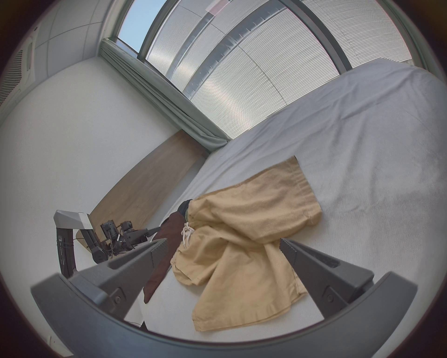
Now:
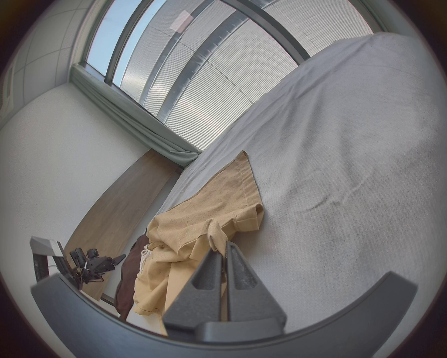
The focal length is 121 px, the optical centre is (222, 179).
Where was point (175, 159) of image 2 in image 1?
[204, 143]
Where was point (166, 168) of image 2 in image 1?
[193, 151]
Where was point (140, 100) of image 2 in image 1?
[174, 80]
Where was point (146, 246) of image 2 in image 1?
[187, 223]
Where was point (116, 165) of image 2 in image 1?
[146, 142]
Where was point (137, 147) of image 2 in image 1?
[167, 127]
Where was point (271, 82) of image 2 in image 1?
[310, 83]
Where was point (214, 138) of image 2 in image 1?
[245, 128]
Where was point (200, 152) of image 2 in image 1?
[229, 140]
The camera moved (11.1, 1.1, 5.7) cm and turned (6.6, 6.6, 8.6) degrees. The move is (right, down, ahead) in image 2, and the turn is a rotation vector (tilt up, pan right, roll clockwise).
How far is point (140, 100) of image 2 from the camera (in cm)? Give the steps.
Same point in image 1: (174, 80)
Lens distortion: too large to triangulate
Depth by eye ≈ 106.7 cm
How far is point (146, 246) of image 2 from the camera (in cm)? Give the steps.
Same point in image 1: (187, 223)
Lens distortion: too large to triangulate
Depth by eye ≈ 34.4 cm
